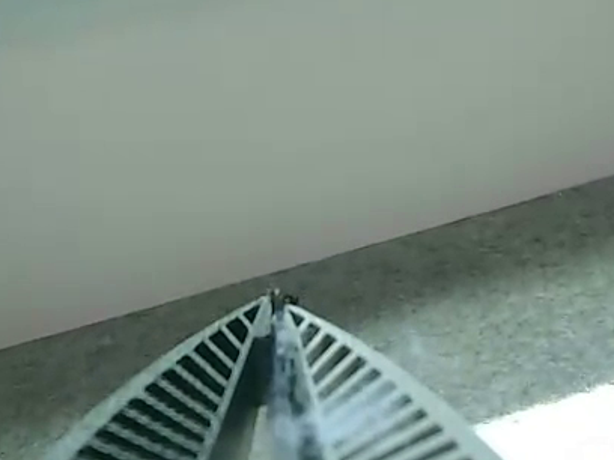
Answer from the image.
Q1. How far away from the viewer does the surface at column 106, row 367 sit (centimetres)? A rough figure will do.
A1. Roughly 48 cm

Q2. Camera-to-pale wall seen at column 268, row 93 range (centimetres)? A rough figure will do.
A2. Roughly 47 cm

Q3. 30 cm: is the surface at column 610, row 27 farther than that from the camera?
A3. Yes

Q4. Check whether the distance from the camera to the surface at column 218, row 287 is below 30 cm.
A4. No

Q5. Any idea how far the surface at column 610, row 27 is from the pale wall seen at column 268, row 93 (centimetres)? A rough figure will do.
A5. Roughly 27 cm

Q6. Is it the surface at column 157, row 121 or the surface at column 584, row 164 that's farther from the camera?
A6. The surface at column 584, row 164

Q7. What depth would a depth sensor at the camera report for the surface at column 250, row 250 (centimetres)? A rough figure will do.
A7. Roughly 51 cm

